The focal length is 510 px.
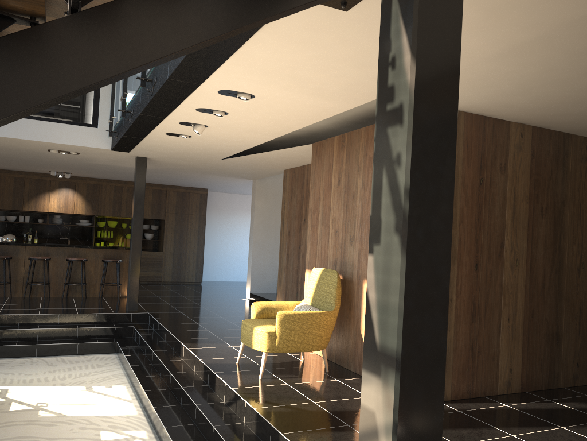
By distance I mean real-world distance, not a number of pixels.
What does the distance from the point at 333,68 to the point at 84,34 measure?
2184 mm

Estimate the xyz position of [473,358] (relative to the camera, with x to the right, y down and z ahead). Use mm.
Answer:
(1706, 1237, 4826)

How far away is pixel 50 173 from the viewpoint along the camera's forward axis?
12.5 m

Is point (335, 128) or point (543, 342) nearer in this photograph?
point (543, 342)

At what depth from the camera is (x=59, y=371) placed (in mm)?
6855

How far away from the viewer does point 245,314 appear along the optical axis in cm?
922

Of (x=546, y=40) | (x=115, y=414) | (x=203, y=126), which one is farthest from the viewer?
(x=203, y=126)

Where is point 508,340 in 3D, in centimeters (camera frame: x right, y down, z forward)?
(213, 111, 503)

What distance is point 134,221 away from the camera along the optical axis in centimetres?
882

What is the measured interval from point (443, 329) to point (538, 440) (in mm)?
3075

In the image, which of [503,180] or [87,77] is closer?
[87,77]

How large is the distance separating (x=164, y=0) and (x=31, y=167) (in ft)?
36.0

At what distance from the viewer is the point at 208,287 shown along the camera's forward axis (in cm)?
1338

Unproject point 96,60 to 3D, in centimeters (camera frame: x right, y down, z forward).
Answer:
(-75, -64, 195)

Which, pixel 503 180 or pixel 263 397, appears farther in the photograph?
pixel 503 180

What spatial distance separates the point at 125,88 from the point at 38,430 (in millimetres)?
3883

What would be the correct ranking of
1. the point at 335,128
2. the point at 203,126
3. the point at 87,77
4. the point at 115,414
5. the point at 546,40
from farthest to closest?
the point at 335,128 > the point at 203,126 > the point at 115,414 > the point at 546,40 > the point at 87,77

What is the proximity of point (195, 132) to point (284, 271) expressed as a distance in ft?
12.6

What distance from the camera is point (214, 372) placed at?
5.23 m

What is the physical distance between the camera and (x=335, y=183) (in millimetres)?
6140

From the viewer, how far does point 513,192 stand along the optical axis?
5045 millimetres

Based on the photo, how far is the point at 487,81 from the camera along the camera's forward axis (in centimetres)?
387

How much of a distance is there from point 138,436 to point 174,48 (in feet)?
13.2
